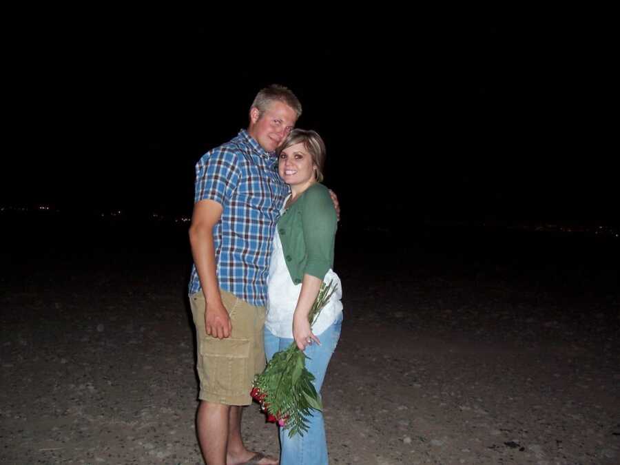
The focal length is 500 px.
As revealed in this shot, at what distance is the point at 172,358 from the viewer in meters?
5.11

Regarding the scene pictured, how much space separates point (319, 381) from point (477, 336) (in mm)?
4230

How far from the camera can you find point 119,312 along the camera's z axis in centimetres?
695

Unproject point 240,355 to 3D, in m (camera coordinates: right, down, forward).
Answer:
(-0.34, 0.60, 2.44)

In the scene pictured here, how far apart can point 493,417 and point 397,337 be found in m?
2.18

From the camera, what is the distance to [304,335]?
7.45 ft

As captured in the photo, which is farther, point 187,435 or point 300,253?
point 187,435

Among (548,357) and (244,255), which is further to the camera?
(548,357)

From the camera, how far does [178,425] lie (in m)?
3.63

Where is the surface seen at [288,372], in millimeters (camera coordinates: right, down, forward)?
(-97, 649, 2309)

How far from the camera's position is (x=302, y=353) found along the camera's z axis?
2344 mm

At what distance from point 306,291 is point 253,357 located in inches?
21.4

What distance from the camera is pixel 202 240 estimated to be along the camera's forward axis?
2.26 meters

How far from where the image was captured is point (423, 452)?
3.33 m

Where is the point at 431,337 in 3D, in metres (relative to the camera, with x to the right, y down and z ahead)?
(1.48, 1.28, 6.07)

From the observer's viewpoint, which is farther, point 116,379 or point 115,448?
point 116,379

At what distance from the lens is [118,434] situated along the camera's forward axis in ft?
11.3

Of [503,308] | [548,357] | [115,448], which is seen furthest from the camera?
[503,308]

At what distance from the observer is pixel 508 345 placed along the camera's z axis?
5766 millimetres

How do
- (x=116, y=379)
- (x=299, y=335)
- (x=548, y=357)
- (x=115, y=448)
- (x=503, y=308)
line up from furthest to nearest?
(x=503, y=308), (x=548, y=357), (x=116, y=379), (x=115, y=448), (x=299, y=335)

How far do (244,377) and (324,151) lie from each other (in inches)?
46.2

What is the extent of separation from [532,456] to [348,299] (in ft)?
16.3

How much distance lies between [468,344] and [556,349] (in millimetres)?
965
